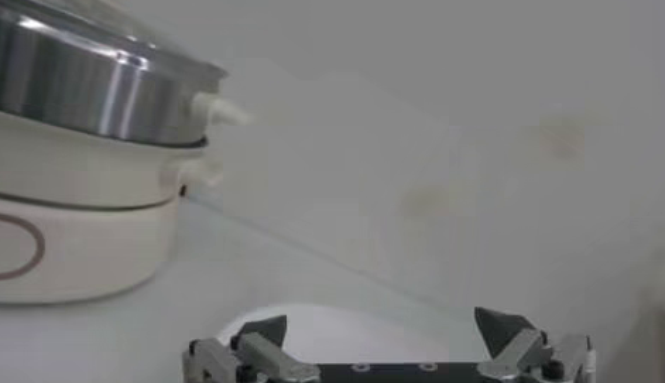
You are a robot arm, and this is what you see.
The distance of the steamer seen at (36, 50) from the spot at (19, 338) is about 20.4 cm.
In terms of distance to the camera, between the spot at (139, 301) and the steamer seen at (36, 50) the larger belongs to the spot at (139, 301).
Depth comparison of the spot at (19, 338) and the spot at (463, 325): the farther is the spot at (463, 325).
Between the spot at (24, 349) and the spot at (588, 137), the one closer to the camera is the spot at (24, 349).
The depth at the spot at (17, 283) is 36.5 cm.
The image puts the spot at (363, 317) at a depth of 52.1 cm.
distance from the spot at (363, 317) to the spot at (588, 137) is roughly 42.0 cm
